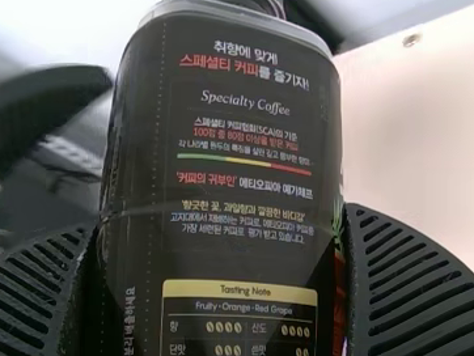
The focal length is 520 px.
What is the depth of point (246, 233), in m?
0.100
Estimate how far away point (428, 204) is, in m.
0.421
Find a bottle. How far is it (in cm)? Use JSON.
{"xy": [212, 329], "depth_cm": 9.4}
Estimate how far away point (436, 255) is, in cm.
10.1
